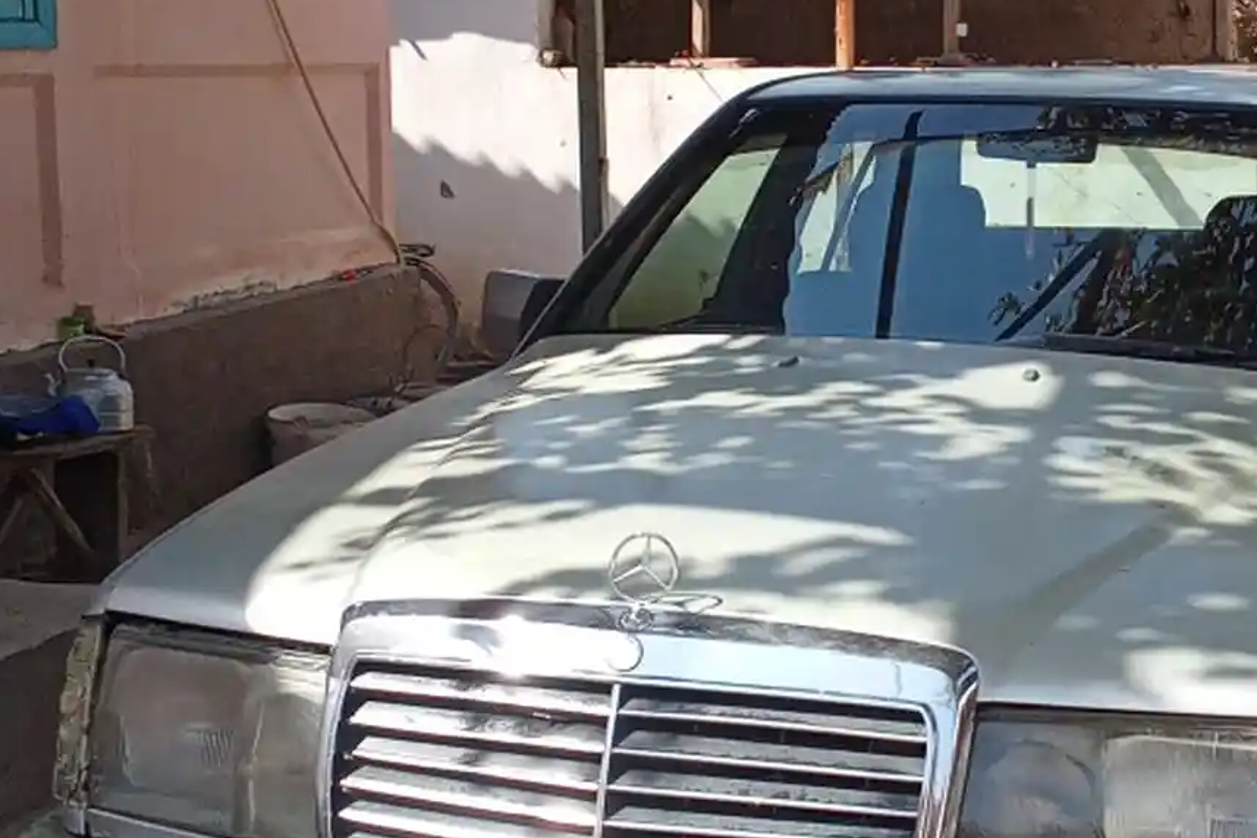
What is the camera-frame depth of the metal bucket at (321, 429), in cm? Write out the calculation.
Edge pixels: (268, 451), (370, 410)
Physical size across the line of sight ≈ 39.3 cm
Apparent size = √((370 - 268)² + (451 - 410)²) = 110 px
Focal length ≈ 2470 px
Distance = focal length · physical size / apparent size = 2470 · 39.3 / 110 = 882.5 cm
